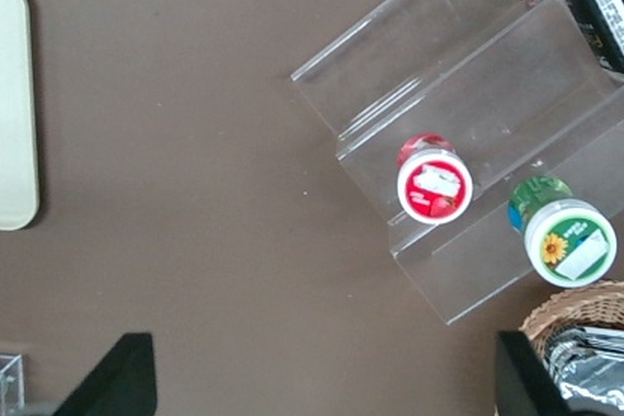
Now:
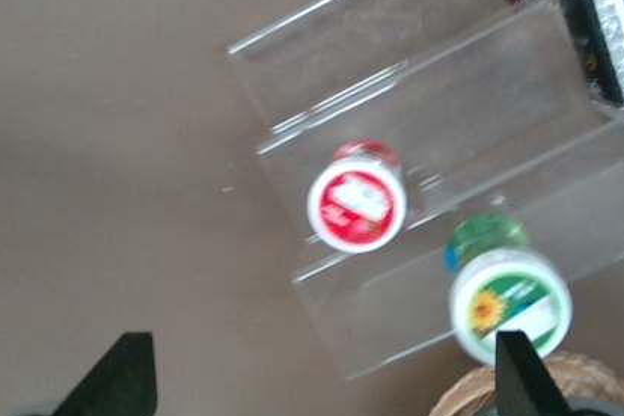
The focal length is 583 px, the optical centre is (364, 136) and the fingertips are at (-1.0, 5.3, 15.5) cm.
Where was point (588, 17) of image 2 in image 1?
[590, 7]
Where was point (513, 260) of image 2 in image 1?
[568, 207]
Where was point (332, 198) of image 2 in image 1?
[416, 184]
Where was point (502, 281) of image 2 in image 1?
[563, 224]
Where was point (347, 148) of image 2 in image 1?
[411, 143]
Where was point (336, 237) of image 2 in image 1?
[424, 214]
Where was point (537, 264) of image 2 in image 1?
[586, 207]
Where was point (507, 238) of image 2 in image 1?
[557, 192]
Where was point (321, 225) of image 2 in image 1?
[410, 207]
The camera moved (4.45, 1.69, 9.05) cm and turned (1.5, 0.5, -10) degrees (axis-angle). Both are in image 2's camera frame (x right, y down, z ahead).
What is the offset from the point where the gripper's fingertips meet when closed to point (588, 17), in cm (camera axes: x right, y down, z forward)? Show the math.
In image 1: (590, 7)
Lens distortion: small
Corrected for the turn = (590, 7) rotated by (-1.5, -0.5, 10) degrees = (601, 64)
Shift in y = 64 - 17 = 47 px
Pixels from centre = 64 - 136 = -72 px
Depth = (focal length * move down - pixels from centre * move ahead) / shift = (583 * 1.69 - (-72) * 9.05) / 47 = (985.27 - (-651.6)) / 47 = 1636.87 / 47 = 34.8 cm
Right of the camera = (x - centre x) * depth / focal length = (588 - 364) * 34.8 / 583 = 13.4 cm
Down from the camera = (y - centre y) * depth / focal length = (17 - 136) * 34.8 / 583 = -7.1 cm
Offset = (right, down, depth) - fingertips = (13.4, -7.1, 34.8) - (-1.0, 5.3, 15.5) = (14.4, -12.4, 19.3) cm
Between the fingers? no
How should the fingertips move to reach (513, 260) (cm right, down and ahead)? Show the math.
In image 1: (568, 207)
Lens distortion: small
Corrected for the turn = (568, 207) rotated by (-1.5, -0.5, 10) degrees = (546, 256)
Shift in x = 546 - 513 = 33 px
Pixels from centre = 546 - 364 = 182 px
Depth = (focal length * move right - pixels from centre * move ahead) / shift = (583 * 4.45 - 182 * 9.05) / 33 = (2594.35 - 1647.1) / 33 = 947.25 / 33 = 28.7 cm
Right of the camera = (x - centre x) * depth / focal length = (513 - 364) * 28.7 / 583 = 7.3 cm
Down from the camera = (y - centre y) * depth / focal length = (260 - 136) * 28.7 / 583 = 6.1 cm
Offset = (right, down, depth) - fingertips = (7.3, 6.1, 28.7) - (-1.0, 5.3, 15.5) = (8.3, 0.8, 13.2) cm
Between the fingers? no
